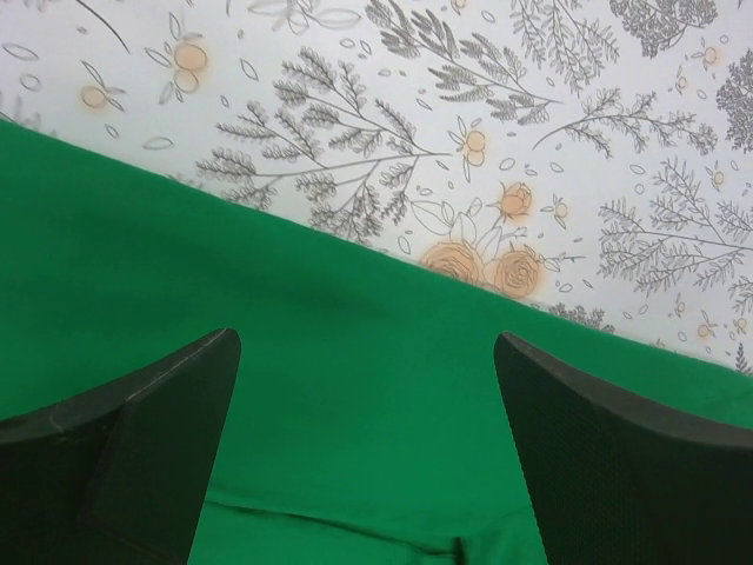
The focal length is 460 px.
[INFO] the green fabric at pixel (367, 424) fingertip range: 9.9 cm
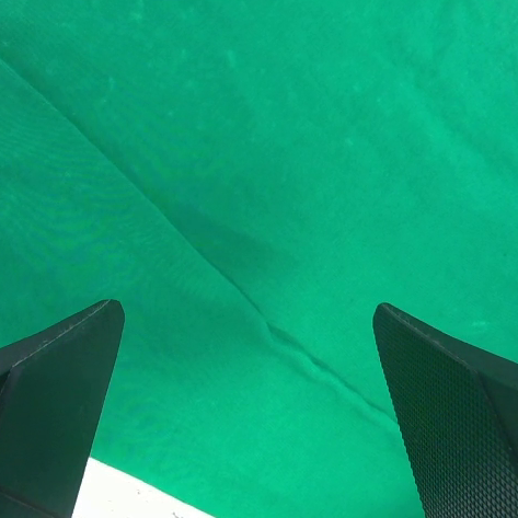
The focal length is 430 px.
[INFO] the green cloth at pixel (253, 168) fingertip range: 6.3 cm
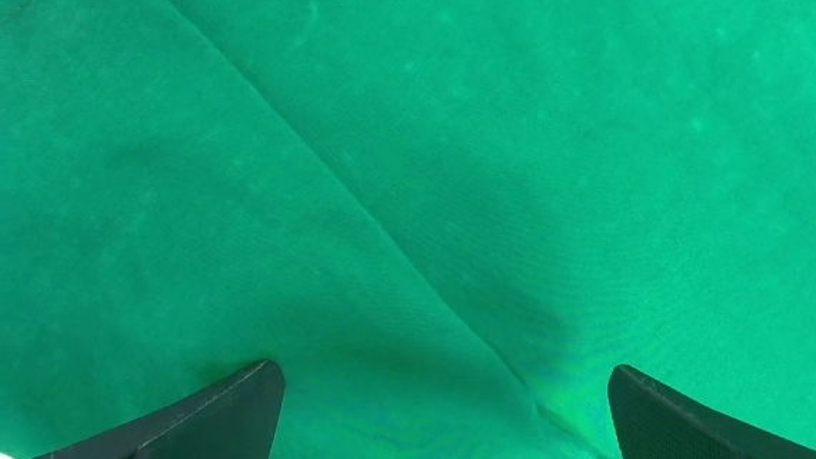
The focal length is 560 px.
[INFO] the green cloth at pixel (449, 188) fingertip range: 4.9 cm
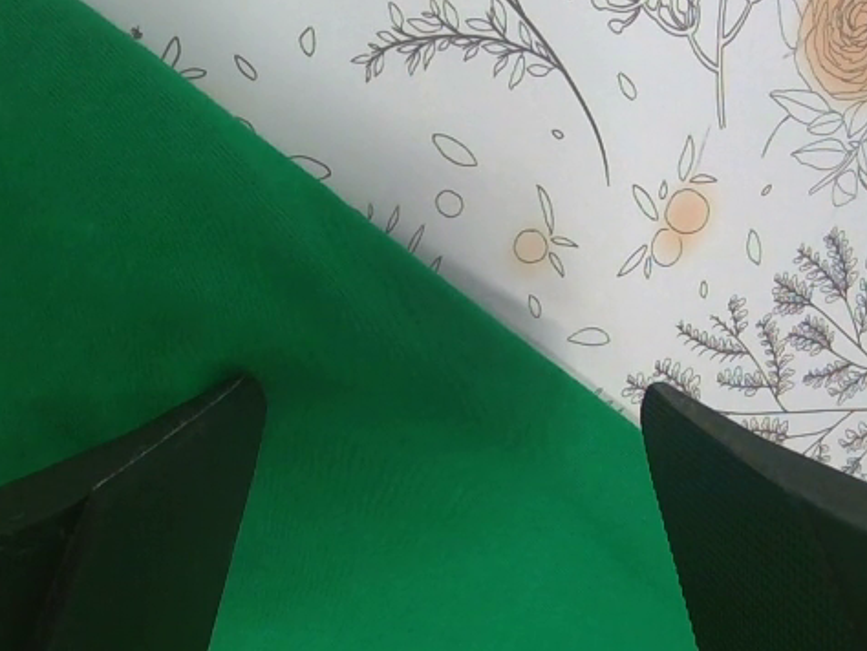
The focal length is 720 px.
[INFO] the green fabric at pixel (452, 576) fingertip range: 6.3 cm
